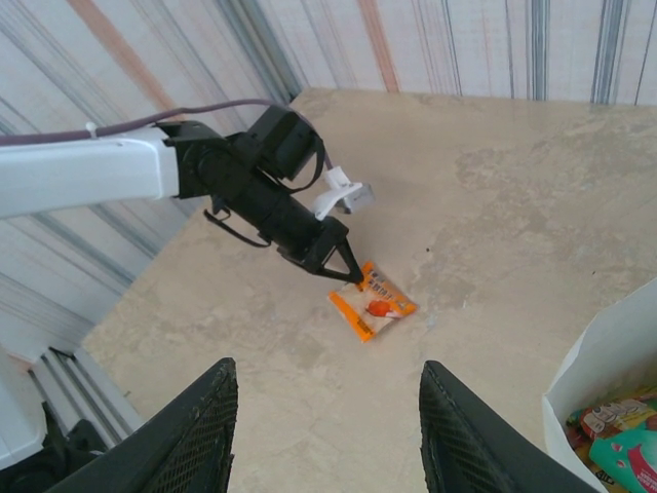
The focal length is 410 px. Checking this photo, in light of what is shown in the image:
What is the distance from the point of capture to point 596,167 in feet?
1.671

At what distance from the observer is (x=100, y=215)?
0.750 m

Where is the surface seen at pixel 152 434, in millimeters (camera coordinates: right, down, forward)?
(-29, 32, 67)

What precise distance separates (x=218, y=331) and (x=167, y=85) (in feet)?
1.603

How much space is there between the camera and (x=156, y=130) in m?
0.373

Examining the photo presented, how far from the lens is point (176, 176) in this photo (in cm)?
36.9

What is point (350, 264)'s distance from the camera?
517 millimetres

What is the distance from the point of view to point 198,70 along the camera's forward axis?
80.9 centimetres

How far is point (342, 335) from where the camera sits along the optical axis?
0.515 m

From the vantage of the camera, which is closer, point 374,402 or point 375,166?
point 374,402

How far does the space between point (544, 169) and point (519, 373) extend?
11.13 inches

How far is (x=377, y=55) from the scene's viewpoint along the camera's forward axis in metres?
0.741

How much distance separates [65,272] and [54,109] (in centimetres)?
28.5

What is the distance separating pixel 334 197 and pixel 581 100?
40.5 cm

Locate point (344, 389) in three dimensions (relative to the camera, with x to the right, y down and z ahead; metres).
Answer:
(0.021, 0.170, 0.471)

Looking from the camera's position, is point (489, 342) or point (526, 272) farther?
point (526, 272)

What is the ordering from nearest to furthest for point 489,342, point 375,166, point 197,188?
point 197,188
point 489,342
point 375,166

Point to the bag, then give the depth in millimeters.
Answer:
(601, 354), 192 millimeters
